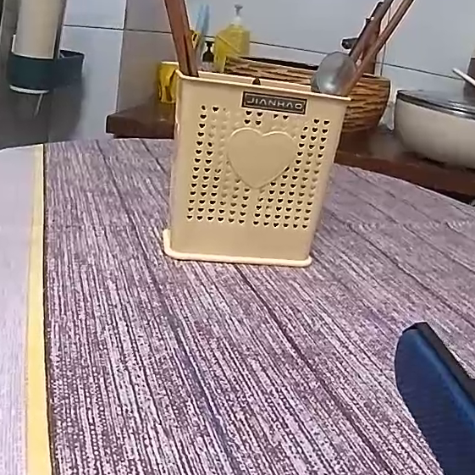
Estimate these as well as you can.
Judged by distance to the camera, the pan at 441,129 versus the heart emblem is farther.
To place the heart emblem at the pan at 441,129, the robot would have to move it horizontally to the right in the image.
